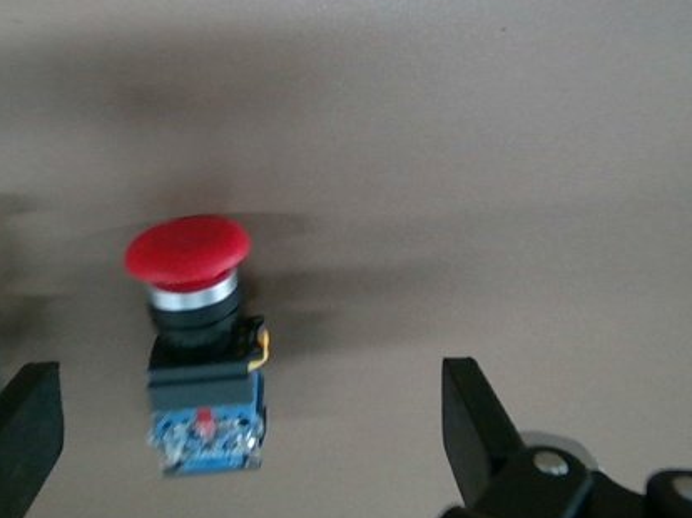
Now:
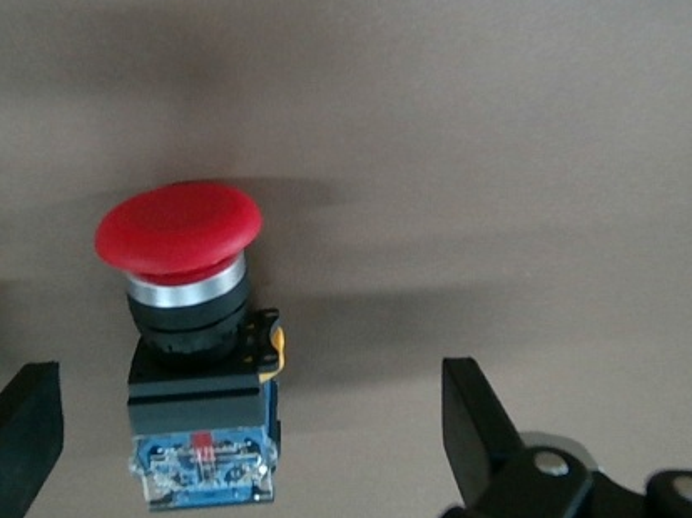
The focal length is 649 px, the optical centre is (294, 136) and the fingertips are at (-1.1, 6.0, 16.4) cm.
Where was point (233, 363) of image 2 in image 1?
[228, 355]
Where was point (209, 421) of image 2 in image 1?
[211, 400]
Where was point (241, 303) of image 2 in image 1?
[235, 307]
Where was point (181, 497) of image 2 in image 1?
[187, 464]
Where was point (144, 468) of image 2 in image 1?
[159, 440]
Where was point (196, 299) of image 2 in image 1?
[200, 304]
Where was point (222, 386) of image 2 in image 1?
[220, 372]
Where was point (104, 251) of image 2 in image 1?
[129, 268]
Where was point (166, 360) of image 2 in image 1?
[177, 352]
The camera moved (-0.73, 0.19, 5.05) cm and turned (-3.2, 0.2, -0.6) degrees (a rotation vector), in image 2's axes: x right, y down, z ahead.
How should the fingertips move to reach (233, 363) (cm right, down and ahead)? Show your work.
In image 1: (228, 355)
Lens distortion: small
Without the rotation = (228, 355) rotated by (3.2, -0.2, 0.6) degrees = (225, 315)
Shift in y = 315 − 363 = -48 px
Pixels from centre = 315 − 136 = 179 px
Depth = (focal length × move down − pixels from centre × move ahead) ÷ shift = (649 × 0.19 − 179 × 5.05) ÷ (-48) = (123.31 − 903.95) ÷ (-48) = -780.64 ÷ (-48) = 16.3 cm
Right of the camera = (x − centre x) × depth ÷ focal length = (233 − 294) × 16.3 ÷ 649 = -1.5 cm
Down from the camera = (y − centre y) × depth ÷ focal length = (363 − 136) × 16.3 ÷ 649 = 5.7 cm
Offset = (right, down, depth) − fingertips = (-1.5, 5.7, 16.3) − (-1.1, 6.0, 16.4) = (-0.4, -0.3, -0.1) cm
Between the fingers? yes
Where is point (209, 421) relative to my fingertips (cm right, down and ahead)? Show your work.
In image 1: (211, 400)
Lens distortion: small
Without the rotation = (211, 400) rotated by (3.2, -0.2, 0.6) degrees = (208, 358)
Shift in y = 358 − 421 = -63 px
Pixels from centre = 358 − 136 = 222 px
Depth = (focal length × move down − pixels from centre × move ahead) ÷ shift = (649 × 0.19 − 222 × 5.05) ÷ (-63) = (123.31 − 1121.1) ÷ (-63) = -997.79 ÷ (-63) = 15.8 cm
Right of the camera = (x − centre x) × depth ÷ focal length = (209 − 294) × 15.8 ÷ 649 = -2.1 cm
Down from the camera = (y − centre y) × depth ÷ focal length = (421 − 136) × 15.8 ÷ 649 = 6.9 cm
Offset = (right, down, depth) − fingertips = (-2.1, 6.9, 15.8) − (-1.1, 6.0, 16.4) = (-1.0, 0.9, -0.6) cm
Between the fingers? yes
